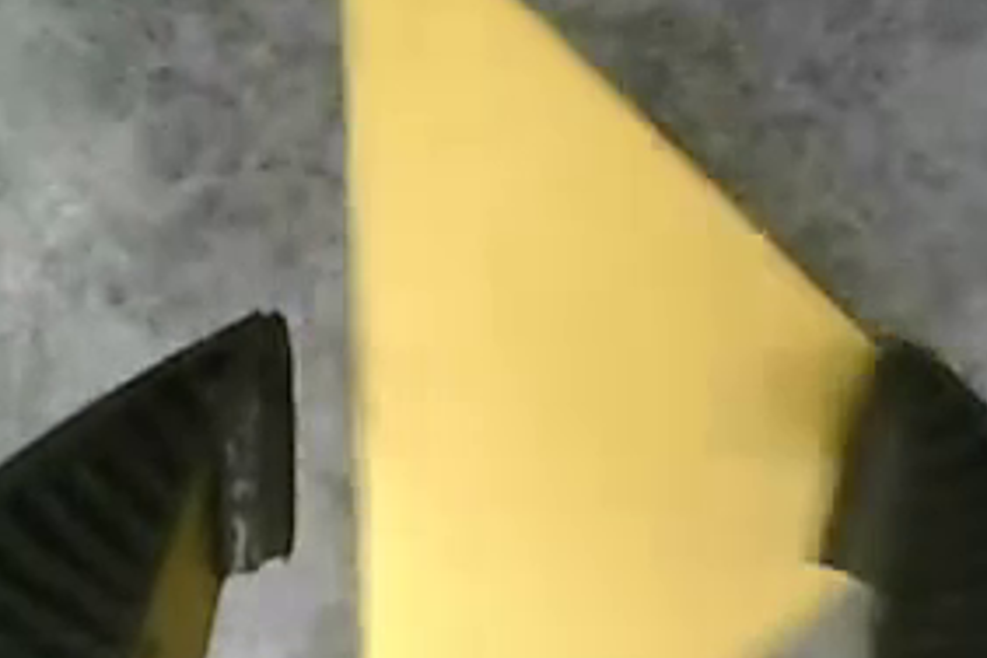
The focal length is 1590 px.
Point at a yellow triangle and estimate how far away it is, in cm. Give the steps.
Location: (607, 386)
Edges: (357, 410), (853, 398)
Size in pixels = √((853 - 357)² + (410 - 398)²) = 496 px
Actual size ≈ 3.5 cm
Distance = focal length · actual size / size in pixels = 1590 · 3.5 / 496 = 11.2 cm
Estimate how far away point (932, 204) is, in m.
0.122
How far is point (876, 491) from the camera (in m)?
0.108
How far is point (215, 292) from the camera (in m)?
0.132
